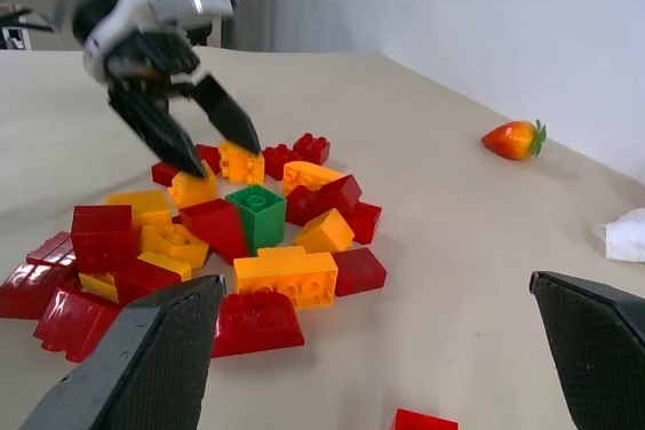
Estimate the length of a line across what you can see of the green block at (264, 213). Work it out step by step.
Actual size ≈ 3.4 cm
Opposite edges: (244, 224), (285, 204)
Apparent size = √((285 - 244)² + (224 - 204)²) = 46 px
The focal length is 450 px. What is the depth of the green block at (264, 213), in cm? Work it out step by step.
Depth = focal length × actual size / apparent size = 450 × 3.4 / 46 = 33.3 cm
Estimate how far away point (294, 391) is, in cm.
24.7
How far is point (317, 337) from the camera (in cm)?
28.1
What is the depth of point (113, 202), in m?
0.294
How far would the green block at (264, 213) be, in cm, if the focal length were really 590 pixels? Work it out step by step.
Depth = focal length × actual size / apparent size = 590 × 3.4 / 46 = 43.6 cm
